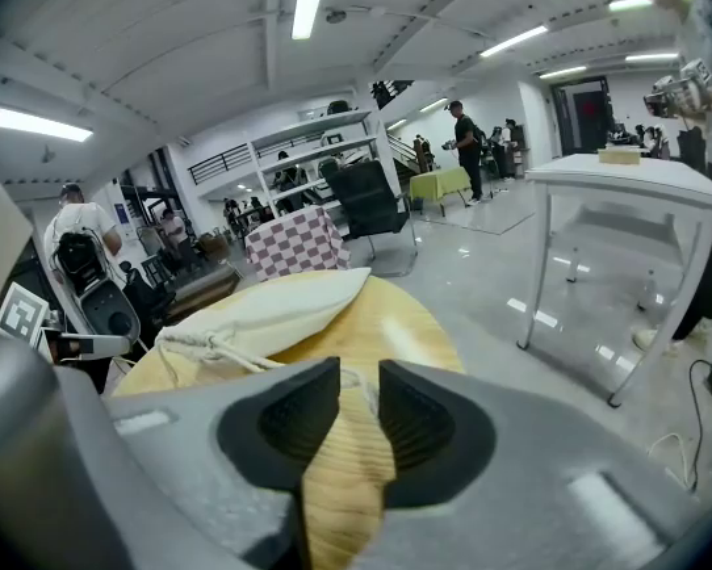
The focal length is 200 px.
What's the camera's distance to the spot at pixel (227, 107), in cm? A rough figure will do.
~208 cm.
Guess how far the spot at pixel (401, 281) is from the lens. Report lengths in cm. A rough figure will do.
~168 cm.
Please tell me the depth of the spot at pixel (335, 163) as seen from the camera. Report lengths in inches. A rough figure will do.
~101 in.
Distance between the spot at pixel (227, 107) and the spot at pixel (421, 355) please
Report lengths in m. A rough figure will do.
~4.00 m.
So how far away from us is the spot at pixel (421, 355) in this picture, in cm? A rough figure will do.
~19 cm.
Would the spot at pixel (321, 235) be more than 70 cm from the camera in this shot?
Yes.
